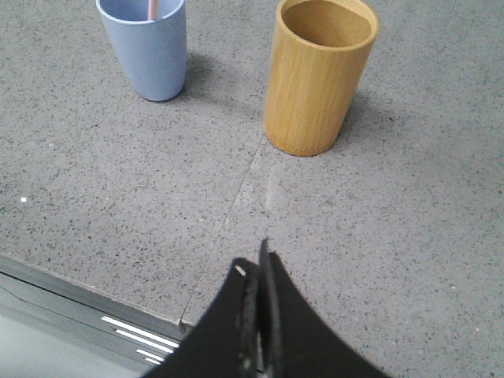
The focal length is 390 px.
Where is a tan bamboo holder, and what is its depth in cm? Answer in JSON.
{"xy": [324, 38], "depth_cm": 36.0}
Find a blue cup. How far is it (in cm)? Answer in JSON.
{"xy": [151, 47], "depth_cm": 35.3}
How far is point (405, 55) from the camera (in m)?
0.492
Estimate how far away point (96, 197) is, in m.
0.357
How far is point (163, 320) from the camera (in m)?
0.303
